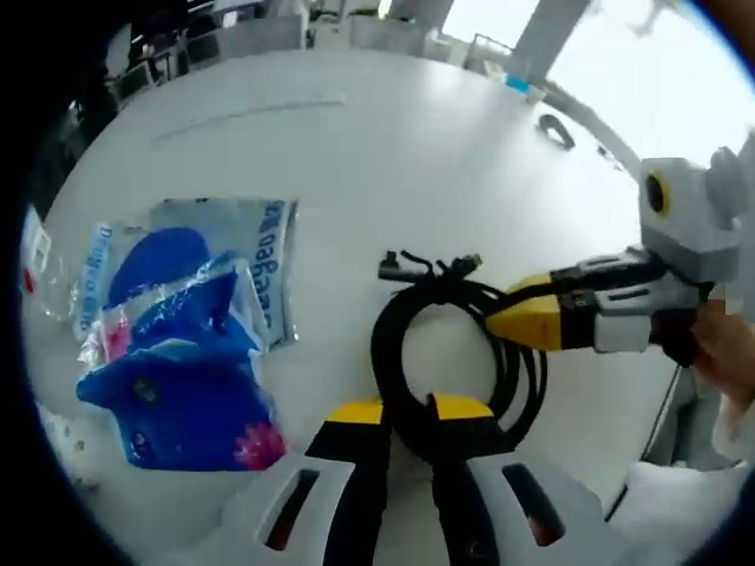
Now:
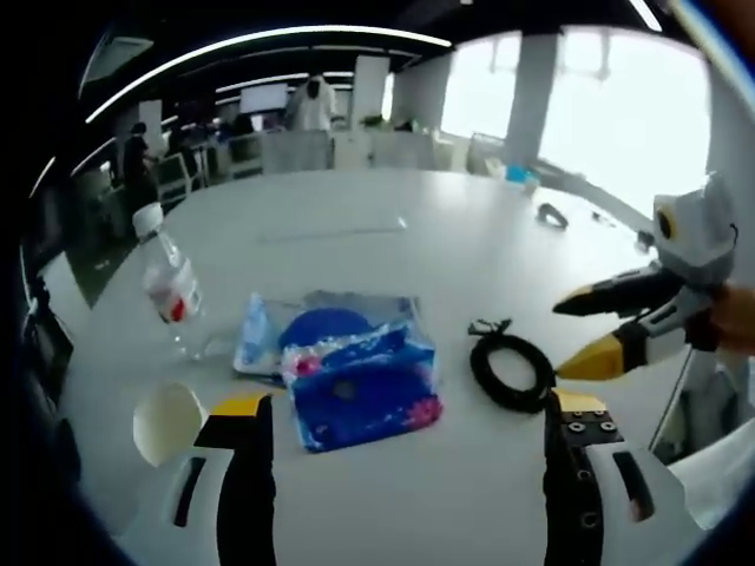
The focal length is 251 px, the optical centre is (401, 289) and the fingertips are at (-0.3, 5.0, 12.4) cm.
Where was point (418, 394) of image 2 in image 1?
[251, 413]
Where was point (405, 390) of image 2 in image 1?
[231, 403]
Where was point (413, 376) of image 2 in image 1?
[240, 381]
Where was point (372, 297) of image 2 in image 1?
[232, 203]
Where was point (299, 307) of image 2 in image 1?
[140, 230]
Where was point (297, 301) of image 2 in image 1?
[142, 220]
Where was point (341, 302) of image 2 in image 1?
[188, 216]
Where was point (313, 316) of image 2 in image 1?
[150, 245]
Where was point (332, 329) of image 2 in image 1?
[160, 267]
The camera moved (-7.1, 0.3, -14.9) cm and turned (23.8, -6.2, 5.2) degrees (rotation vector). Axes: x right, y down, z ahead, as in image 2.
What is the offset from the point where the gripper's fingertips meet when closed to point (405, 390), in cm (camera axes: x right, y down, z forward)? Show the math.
In image 1: (231, 403)
Lens distortion: too large to triangulate
Depth by eye ≈ 21.3 cm
Right of the camera ≈ 0.4 cm
Down from the camera ≈ 9.1 cm
From the fingertips = (right, down, depth) - fingertips = (0.4, 9.1, 21.3) - (-0.3, 5.0, 12.4) = (0.7, 4.1, 8.9) cm
Between the fingers? no
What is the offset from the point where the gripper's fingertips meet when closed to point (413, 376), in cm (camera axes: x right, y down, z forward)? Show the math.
In image 1: (240, 381)
Lens distortion: too large to triangulate
Depth by eye ≈ 21.7 cm
Right of the camera ≈ 1.1 cm
Down from the camera ≈ 7.9 cm
From the fingertips = (right, down, depth) - fingertips = (1.1, 7.9, 21.7) - (-0.3, 5.0, 12.4) = (1.4, 2.9, 9.3) cm
Between the fingers? no
